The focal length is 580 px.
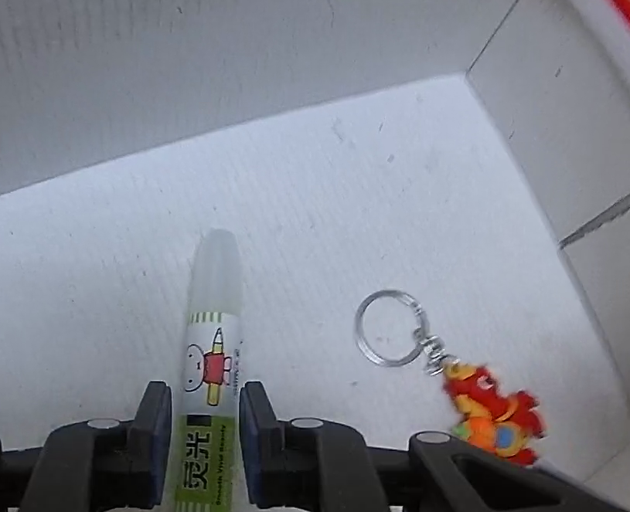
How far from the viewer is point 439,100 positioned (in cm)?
27.7

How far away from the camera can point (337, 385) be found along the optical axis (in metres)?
0.210

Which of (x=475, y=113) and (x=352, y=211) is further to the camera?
(x=475, y=113)

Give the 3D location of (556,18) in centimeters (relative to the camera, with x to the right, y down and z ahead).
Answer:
(10.8, -10.0, 21.9)

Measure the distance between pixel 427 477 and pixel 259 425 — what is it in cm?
4.0

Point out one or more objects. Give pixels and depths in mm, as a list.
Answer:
- glue pen [209,361]: 187 mm
- white box [133,5]: 150 mm
- red horse keychain [493,415]: 214 mm

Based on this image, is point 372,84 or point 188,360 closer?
point 188,360

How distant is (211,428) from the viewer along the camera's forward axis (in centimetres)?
17.7

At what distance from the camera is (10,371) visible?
17.9cm

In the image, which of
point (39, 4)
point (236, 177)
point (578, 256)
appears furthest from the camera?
point (578, 256)

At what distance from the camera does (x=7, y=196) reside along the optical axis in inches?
7.85

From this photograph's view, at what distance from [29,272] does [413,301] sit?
149 mm

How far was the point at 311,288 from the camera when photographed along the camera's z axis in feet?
0.727

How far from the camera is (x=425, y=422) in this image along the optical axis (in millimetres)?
215

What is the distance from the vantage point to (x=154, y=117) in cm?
20.6

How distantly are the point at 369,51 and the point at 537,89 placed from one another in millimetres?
82

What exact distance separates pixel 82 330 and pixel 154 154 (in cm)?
7.7

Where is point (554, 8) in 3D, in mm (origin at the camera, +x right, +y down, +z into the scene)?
(107, -104, 218)
